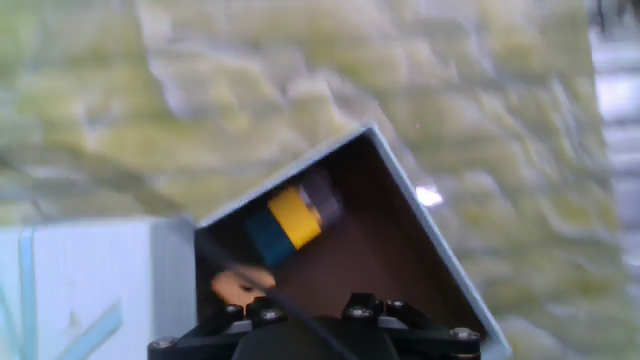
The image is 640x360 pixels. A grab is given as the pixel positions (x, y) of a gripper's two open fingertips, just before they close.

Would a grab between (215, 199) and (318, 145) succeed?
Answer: No

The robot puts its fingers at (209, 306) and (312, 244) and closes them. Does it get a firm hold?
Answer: No

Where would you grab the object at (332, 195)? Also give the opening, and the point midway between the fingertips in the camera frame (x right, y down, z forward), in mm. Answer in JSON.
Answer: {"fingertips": [[254, 171], [308, 260]], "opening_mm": 67, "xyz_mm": [-26, 26, 291]}

